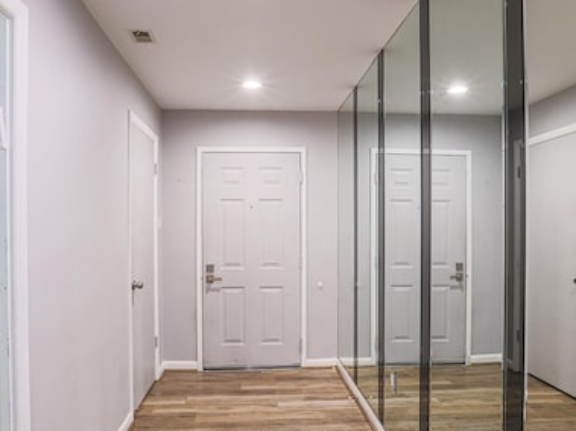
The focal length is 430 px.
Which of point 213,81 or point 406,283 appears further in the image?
point 213,81

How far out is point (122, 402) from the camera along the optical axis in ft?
8.94

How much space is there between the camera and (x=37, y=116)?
1.68 metres

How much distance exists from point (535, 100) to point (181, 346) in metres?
3.64

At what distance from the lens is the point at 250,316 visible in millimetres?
4139

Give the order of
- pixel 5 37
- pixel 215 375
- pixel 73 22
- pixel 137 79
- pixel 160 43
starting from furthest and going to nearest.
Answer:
pixel 215 375, pixel 137 79, pixel 160 43, pixel 73 22, pixel 5 37

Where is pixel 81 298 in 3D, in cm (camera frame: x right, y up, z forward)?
(-101, -41, 207)

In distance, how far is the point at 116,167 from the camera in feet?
8.84

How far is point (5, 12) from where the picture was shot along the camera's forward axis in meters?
1.49

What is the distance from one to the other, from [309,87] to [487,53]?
206cm

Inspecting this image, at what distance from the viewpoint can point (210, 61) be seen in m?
2.93

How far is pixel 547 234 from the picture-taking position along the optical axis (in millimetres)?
1231

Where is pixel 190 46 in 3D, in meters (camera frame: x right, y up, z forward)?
(-0.60, 1.04, 2.68)

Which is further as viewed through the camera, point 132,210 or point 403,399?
point 132,210

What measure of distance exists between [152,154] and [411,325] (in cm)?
255

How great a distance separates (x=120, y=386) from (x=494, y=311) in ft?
7.45

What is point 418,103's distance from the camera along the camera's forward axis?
216 centimetres

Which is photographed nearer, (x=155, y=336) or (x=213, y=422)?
(x=213, y=422)

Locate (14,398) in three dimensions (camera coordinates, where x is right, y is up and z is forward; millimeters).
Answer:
(-979, -655, 1492)

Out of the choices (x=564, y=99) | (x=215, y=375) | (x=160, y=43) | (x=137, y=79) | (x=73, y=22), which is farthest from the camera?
(x=215, y=375)

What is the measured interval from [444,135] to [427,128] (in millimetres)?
170

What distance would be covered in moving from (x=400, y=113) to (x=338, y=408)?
2.18m

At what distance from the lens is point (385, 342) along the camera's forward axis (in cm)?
274
